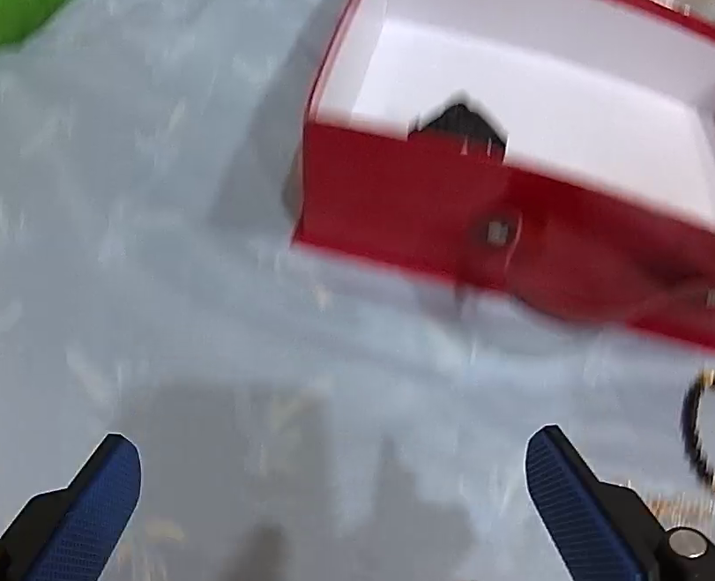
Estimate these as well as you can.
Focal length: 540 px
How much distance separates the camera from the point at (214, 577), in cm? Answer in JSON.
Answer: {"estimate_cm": 19.1}
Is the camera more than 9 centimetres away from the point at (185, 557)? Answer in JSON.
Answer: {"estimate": true}
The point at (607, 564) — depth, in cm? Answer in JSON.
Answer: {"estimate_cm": 7.4}
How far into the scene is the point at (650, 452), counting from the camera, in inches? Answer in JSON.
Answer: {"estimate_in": 9.5}
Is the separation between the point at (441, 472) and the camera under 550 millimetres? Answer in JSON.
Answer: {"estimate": true}
